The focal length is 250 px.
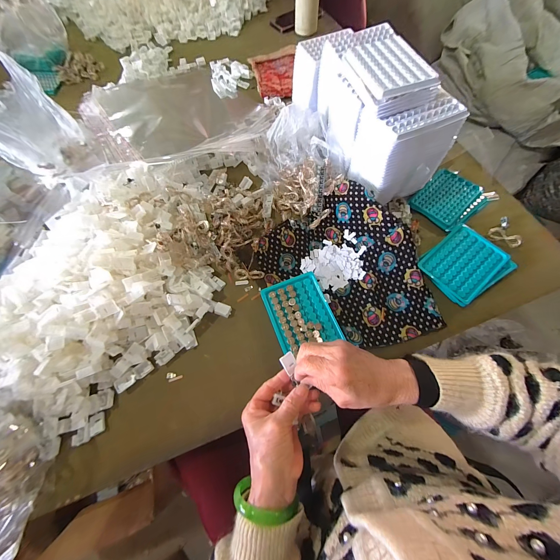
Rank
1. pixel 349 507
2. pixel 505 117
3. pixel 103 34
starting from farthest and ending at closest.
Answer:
pixel 505 117, pixel 103 34, pixel 349 507

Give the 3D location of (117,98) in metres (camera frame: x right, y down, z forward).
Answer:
(-0.409, -0.459, 0.625)

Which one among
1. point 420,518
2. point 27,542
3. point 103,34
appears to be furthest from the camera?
point 103,34

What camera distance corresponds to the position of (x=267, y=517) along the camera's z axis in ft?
0.883

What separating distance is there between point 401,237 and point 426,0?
1953 millimetres

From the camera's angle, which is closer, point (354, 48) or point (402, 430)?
point (354, 48)

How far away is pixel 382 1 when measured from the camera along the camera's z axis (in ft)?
5.102

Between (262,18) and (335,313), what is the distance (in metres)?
1.030

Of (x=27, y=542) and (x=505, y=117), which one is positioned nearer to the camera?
(x=27, y=542)

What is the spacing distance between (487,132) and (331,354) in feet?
5.455

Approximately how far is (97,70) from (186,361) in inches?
35.65

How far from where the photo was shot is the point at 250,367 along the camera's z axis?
39.2 cm

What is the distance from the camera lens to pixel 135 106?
621mm

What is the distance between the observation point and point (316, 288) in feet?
1.360

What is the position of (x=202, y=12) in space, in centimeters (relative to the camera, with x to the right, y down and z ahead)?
(-24.7, -85.2, 78.9)

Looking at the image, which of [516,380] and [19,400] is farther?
[19,400]

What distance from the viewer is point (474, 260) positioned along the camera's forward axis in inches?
16.76

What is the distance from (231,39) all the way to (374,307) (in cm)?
95.2

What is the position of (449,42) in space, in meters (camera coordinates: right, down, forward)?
(0.871, -1.217, 1.271)

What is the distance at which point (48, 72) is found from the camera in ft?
2.429

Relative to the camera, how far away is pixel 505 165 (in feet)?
4.269

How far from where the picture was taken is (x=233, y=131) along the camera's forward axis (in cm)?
59.0

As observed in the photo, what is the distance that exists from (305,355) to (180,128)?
0.622 m
